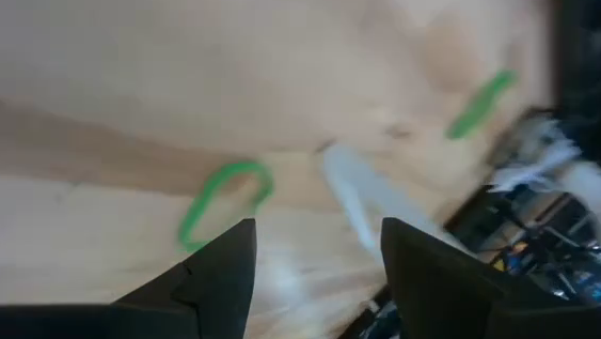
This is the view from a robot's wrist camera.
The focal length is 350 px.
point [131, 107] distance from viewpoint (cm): 13
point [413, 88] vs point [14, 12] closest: point [14, 12]
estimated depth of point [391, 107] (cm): 23
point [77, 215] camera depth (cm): 14
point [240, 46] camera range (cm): 14
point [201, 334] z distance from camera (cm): 6
